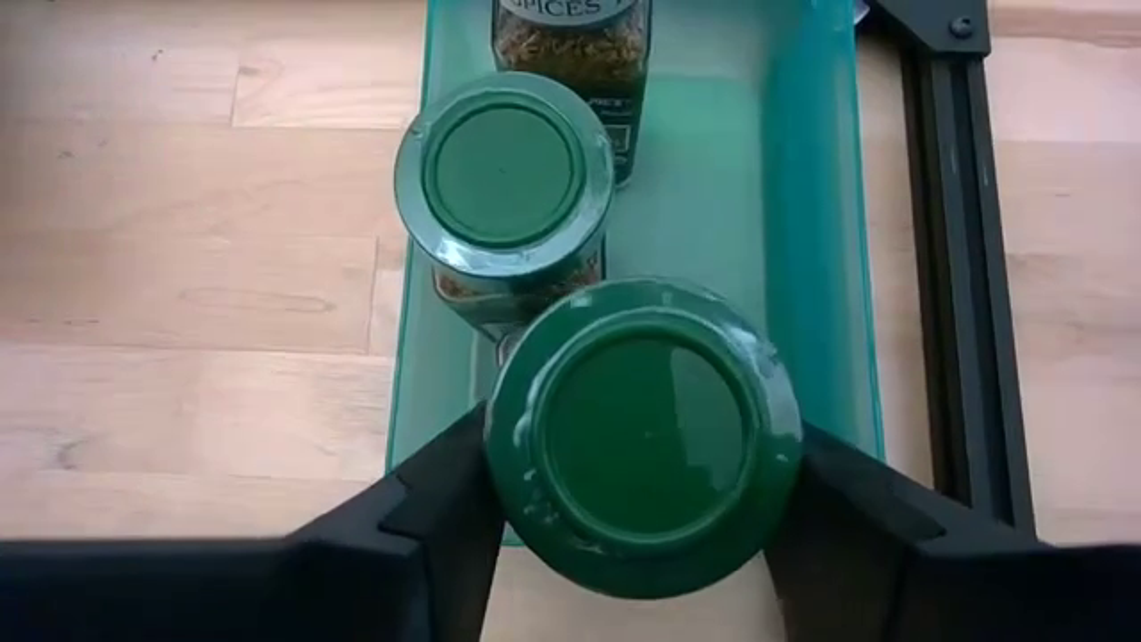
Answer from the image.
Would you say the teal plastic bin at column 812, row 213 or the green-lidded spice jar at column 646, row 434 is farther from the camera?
The teal plastic bin.

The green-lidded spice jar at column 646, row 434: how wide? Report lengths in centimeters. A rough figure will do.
4cm.

